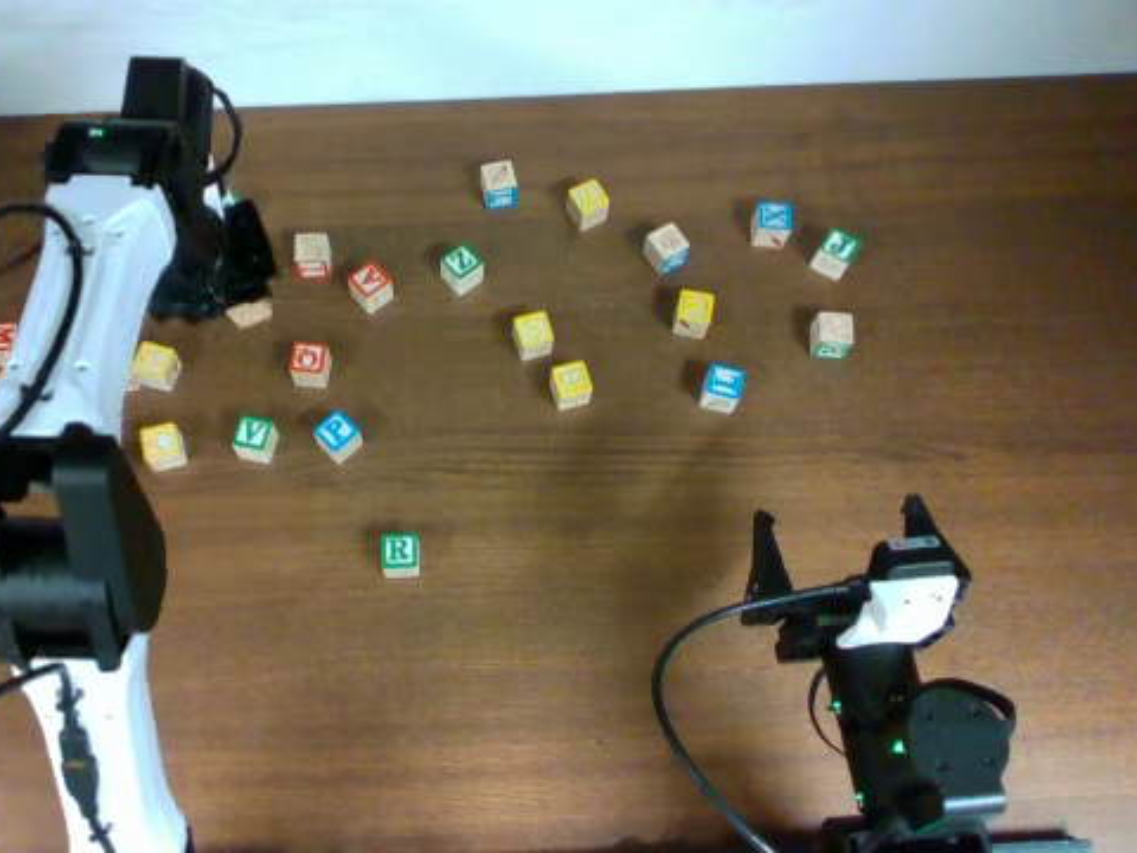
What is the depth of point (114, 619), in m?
0.56
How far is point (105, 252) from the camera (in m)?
0.59
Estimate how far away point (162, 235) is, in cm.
63.2
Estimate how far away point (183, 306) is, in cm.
81.0
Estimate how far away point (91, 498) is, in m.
0.52
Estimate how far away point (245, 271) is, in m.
0.81
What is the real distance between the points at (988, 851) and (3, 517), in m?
0.60
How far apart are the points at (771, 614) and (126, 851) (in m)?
0.43
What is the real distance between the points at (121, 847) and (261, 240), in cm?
42.9
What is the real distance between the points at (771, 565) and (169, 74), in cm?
51.5
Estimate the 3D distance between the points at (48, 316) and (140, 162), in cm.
11.9
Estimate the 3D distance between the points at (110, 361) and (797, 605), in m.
0.45
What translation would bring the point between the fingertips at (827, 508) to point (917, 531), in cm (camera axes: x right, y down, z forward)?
5.2, 1.4, -3.0
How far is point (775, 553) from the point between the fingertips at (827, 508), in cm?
6.9
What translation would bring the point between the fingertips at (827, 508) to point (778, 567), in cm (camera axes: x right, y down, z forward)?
-5.0, 3.6, -5.0
